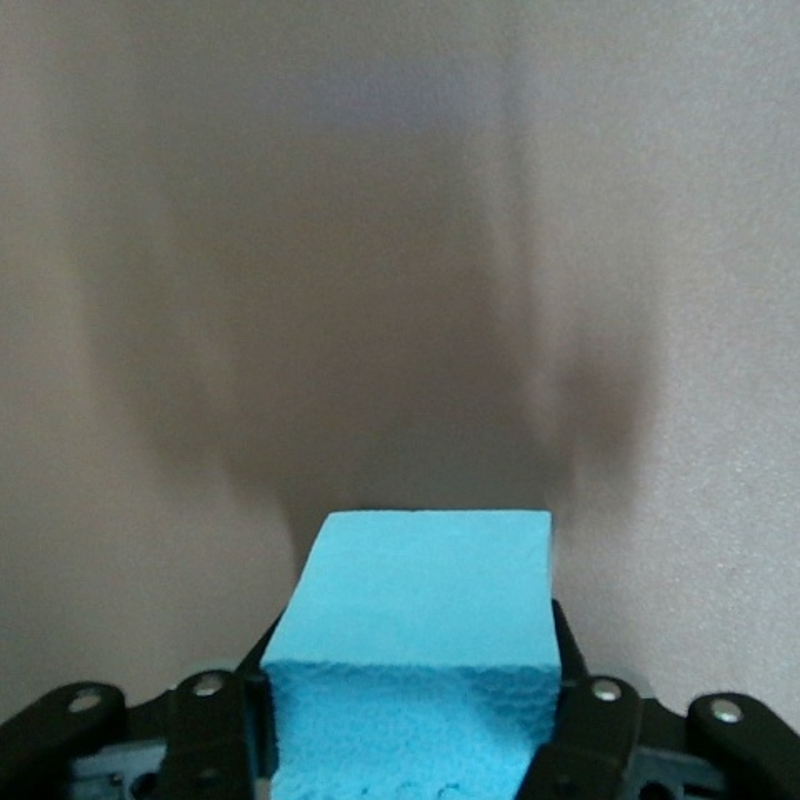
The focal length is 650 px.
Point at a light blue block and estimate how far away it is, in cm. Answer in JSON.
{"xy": [412, 665], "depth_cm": 11.4}
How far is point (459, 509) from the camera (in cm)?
16.9
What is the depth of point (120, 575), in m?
0.194
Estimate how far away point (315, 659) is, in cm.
11.5
